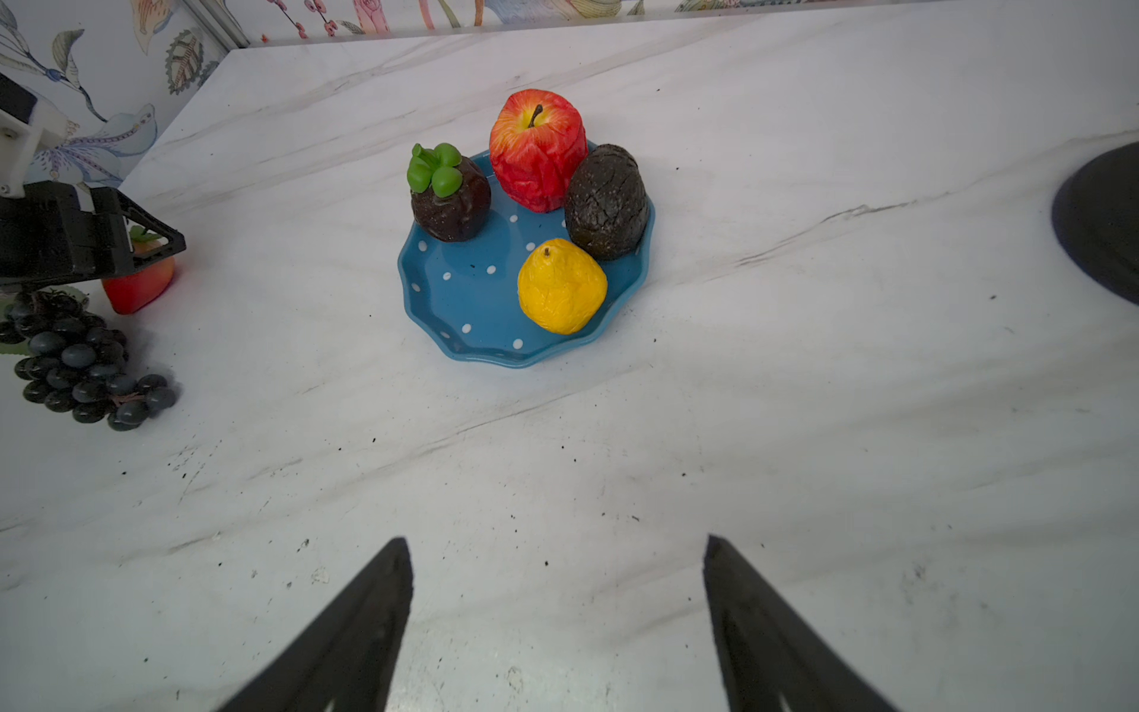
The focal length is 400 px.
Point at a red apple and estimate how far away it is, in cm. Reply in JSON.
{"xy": [538, 151], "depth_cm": 26.8}
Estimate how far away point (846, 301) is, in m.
0.25
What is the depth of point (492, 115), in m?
0.41
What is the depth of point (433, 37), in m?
0.49
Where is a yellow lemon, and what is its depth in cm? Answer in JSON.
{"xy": [560, 286], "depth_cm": 23.7}
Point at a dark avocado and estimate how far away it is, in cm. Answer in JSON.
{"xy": [607, 200], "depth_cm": 24.7}
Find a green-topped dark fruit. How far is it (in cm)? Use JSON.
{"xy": [449, 196], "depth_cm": 28.7}
